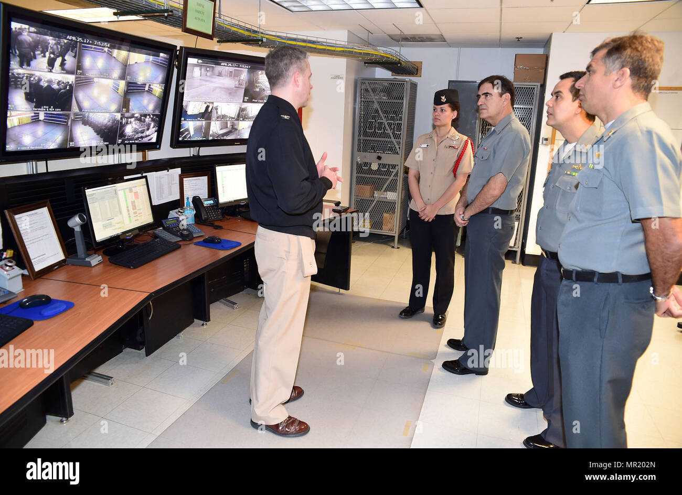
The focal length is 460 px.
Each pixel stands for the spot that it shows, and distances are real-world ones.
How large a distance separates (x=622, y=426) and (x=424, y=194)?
2294 millimetres

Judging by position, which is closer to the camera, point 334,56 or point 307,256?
point 307,256

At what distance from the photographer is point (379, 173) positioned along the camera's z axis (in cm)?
611

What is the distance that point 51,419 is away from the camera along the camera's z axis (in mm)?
2287

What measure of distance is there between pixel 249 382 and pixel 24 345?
1.36 metres

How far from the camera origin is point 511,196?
2.77m

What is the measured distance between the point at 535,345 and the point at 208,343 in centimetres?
209

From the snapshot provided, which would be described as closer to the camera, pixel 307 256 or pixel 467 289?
pixel 307 256

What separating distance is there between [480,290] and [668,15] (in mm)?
3152

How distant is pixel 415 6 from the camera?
407 centimetres

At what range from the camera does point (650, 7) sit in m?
3.68

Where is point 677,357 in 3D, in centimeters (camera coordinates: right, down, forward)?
(241, 79, 332)

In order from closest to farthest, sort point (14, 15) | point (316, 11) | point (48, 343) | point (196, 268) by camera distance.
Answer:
point (48, 343), point (14, 15), point (196, 268), point (316, 11)

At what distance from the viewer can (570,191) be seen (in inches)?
75.7

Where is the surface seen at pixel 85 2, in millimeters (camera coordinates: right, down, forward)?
(-1314, -1262, 2379)

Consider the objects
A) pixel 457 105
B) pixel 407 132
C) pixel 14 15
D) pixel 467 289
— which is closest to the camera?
pixel 14 15

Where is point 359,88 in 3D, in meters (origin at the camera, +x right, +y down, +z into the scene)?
(0.24, -2.02, 5.85)

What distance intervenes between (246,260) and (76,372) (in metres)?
1.80

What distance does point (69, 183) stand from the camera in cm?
247

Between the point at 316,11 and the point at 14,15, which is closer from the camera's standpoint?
the point at 14,15

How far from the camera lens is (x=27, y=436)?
211cm

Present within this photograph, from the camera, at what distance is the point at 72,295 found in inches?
80.4
